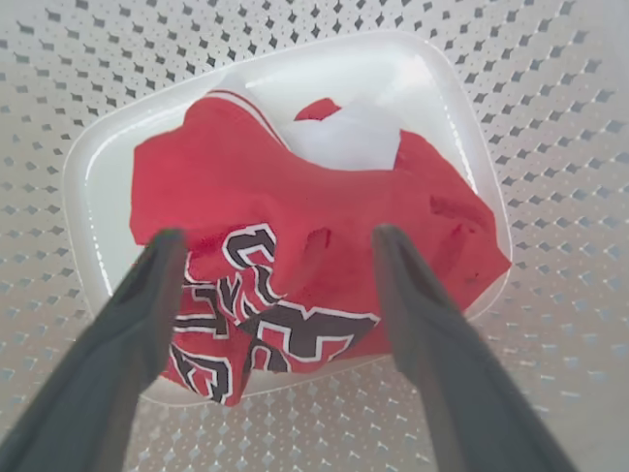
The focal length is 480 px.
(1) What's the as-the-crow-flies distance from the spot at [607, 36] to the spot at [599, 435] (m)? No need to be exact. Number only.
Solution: 0.15
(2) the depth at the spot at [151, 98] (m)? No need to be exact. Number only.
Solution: 0.28
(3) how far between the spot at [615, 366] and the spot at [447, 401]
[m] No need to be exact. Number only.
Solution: 0.17
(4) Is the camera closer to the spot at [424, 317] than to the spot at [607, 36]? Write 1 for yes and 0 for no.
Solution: 1
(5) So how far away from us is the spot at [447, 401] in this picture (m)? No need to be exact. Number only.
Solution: 0.07
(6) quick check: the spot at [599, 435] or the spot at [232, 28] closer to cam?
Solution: spot at [599, 435]
